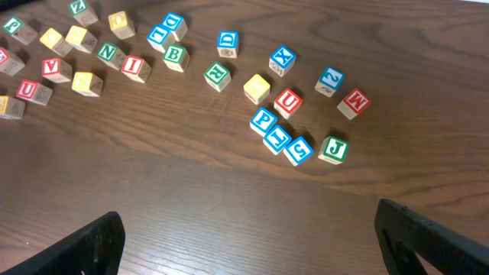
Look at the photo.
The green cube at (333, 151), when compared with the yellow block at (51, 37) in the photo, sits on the right.
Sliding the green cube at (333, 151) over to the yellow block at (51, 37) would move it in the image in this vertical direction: up.
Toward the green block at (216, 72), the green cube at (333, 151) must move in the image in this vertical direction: up.
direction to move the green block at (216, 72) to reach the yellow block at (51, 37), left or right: left
